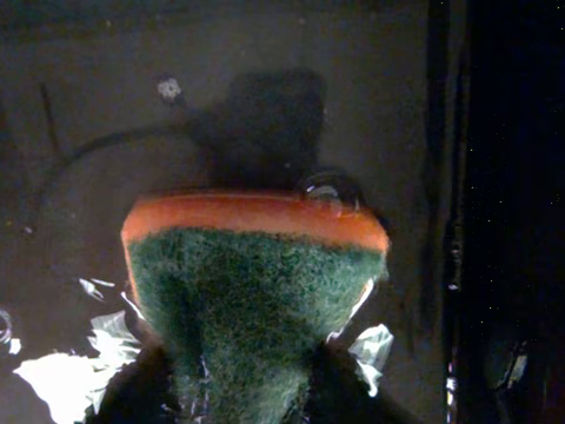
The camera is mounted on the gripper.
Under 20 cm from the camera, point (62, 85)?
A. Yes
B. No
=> A
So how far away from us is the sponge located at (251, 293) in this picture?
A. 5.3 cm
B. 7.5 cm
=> B
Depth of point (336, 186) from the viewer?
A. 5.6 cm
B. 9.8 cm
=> B
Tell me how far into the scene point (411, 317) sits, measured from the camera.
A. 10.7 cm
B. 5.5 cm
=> A
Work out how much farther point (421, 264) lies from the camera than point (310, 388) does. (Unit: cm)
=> 2.1 cm
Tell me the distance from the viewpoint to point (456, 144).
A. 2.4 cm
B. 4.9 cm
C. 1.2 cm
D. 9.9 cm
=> D
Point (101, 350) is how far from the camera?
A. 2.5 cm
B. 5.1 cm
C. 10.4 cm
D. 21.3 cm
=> C
